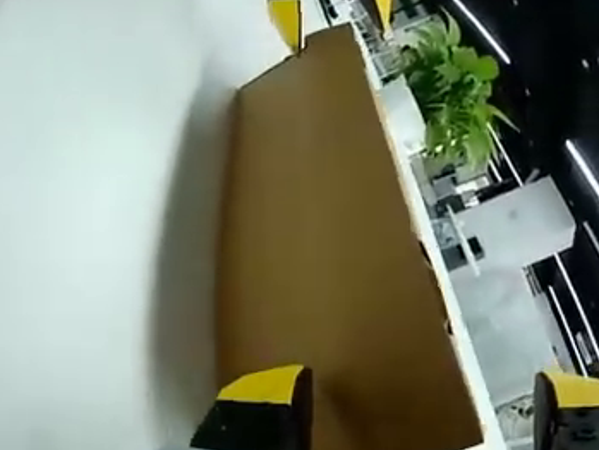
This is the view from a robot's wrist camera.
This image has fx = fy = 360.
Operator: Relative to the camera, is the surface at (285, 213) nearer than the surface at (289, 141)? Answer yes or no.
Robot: yes
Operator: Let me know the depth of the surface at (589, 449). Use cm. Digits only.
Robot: 4.9
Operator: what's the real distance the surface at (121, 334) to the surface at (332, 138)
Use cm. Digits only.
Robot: 14.3
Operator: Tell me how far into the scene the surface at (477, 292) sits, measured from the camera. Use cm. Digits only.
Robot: 109.4
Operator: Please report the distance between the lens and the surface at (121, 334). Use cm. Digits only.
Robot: 13.2
